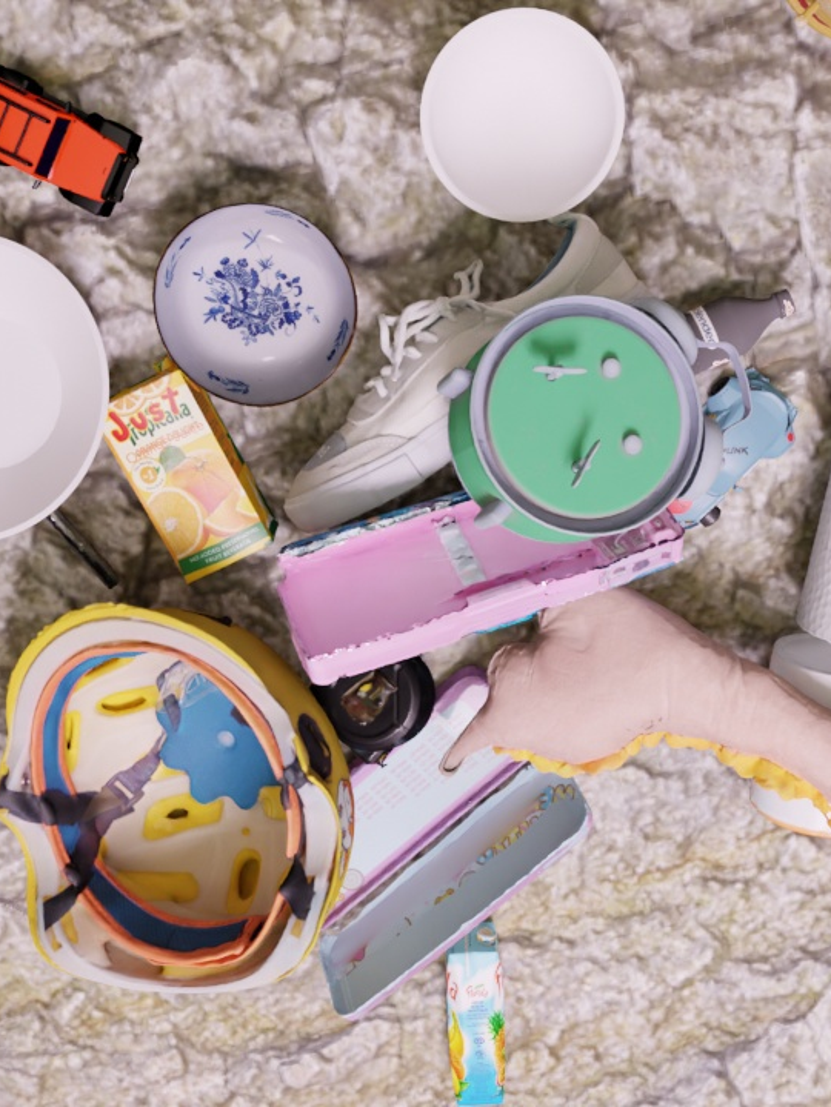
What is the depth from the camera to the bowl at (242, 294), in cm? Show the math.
Opposite edges: (153, 303), (356, 303)
Real size parallel to the image plane: about 11.6 cm
Size in the image = 356 - 153 = 203 px
Focal length: about 1410 px
Depth = focal length * real size / size in the image = 1410 * 11.6 / 203 = 80.6 cm
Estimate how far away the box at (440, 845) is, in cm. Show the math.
Opposite edges: (329, 996), (576, 782)
Real size parallel to the image plane: about 21.0 cm
Size in the image = sqrt((576 - 329)^2 + (996 - 782)^2) = 327 px
Depth = focal length * real size / size in the image = 1410 * 21.0 / 327 = 90.6 cm
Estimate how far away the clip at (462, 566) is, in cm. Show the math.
Opposite edges: (360, 520), (532, 618)
Real size parallel to the image plane: about 12.2 cm
Size in the image = sqrt((532 - 360)^2 + (618 - 520)^2) = 198 px
Depth = focal length * real size / size in the image = 1410 * 12.2 / 198 = 86.9 cm
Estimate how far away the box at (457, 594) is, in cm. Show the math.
Opposite edges: (291, 638), (674, 517)
Real size parallel to the image plane: about 22.5 cm
Size in the image = sqrt((674 - 291)^2 + (638 - 517)^2) = 402 px
Depth = focal length * real size / size in the image = 1410 * 22.5 / 402 = 78.9 cm
